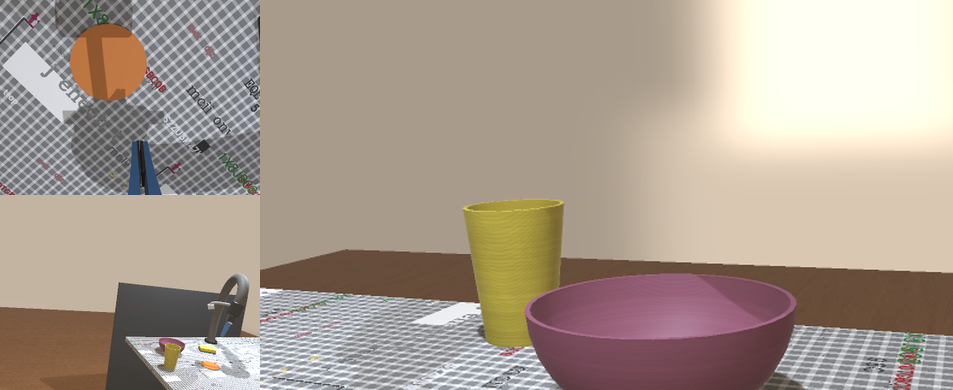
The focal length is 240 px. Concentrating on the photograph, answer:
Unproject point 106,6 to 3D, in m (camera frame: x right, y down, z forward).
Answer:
(-0.027, -0.107, 0.280)

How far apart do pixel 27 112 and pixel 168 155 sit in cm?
20.1

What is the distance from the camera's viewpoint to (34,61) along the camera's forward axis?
299 mm

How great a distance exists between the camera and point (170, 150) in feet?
1.094

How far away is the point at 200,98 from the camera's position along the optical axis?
0.312 m

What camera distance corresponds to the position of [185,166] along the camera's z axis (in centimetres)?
34.1

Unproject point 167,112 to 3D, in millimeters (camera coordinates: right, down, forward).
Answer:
(50, 20, 318)

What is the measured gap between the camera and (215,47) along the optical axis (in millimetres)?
294

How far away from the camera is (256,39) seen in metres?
0.291

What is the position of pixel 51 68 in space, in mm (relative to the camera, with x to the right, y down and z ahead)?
(-99, -37, 301)

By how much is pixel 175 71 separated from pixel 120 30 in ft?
0.278

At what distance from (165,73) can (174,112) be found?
0.055 metres

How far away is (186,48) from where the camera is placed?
29.4 cm

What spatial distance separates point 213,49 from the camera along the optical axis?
0.965 ft

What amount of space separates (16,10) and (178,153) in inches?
10.92

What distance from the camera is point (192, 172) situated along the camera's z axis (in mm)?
344
